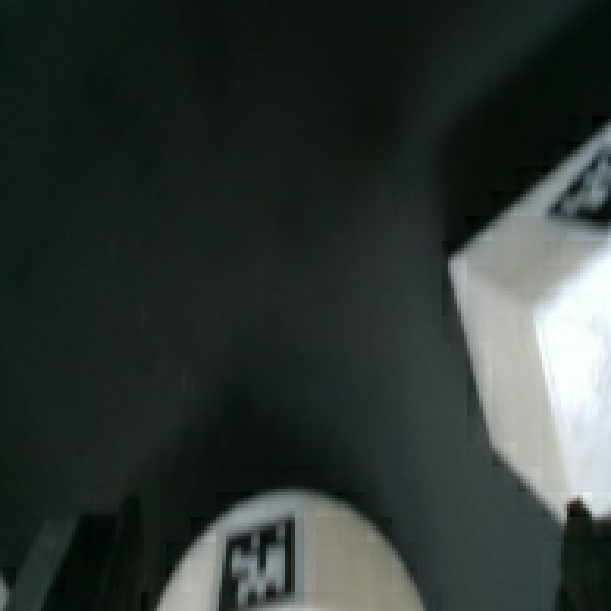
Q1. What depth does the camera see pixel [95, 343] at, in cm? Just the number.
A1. 14.4

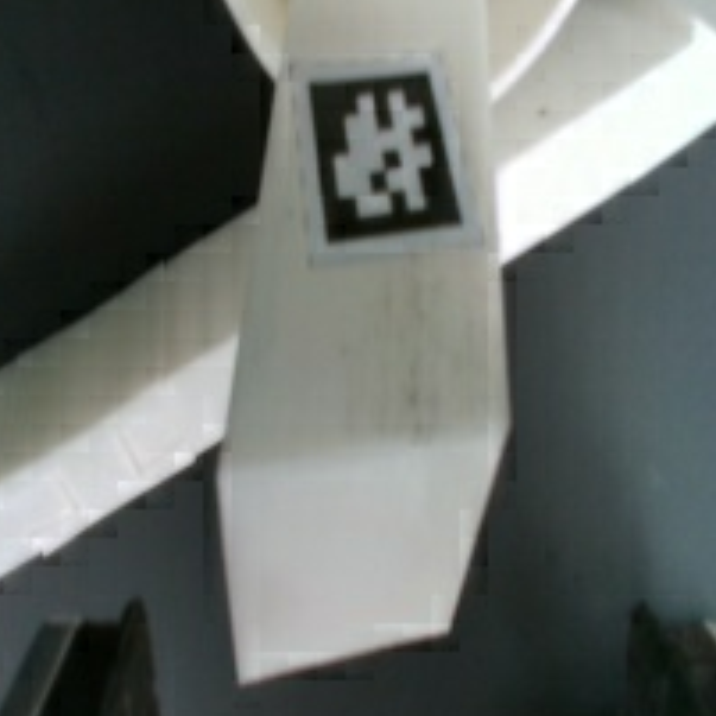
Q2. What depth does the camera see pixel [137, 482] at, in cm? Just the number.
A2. 17.1

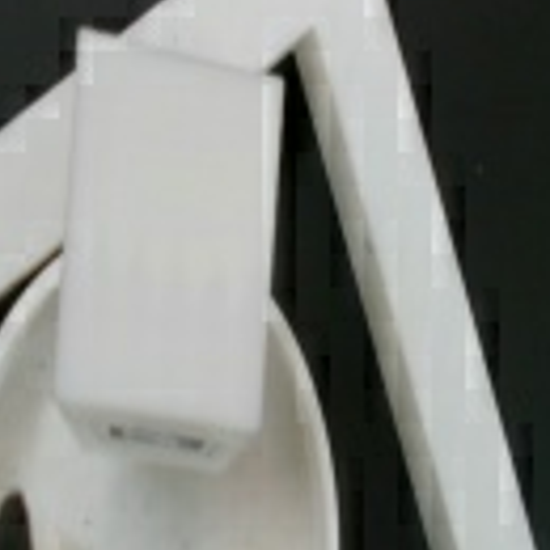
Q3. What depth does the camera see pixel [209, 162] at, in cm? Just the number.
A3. 11.6

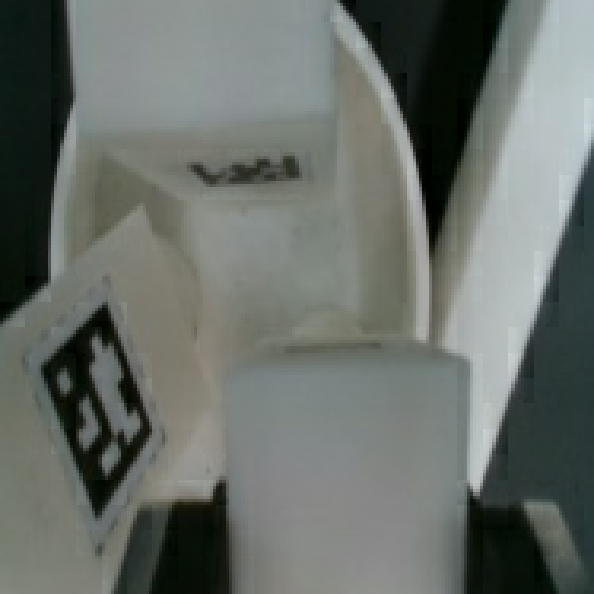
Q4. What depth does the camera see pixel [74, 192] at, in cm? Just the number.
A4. 14.3

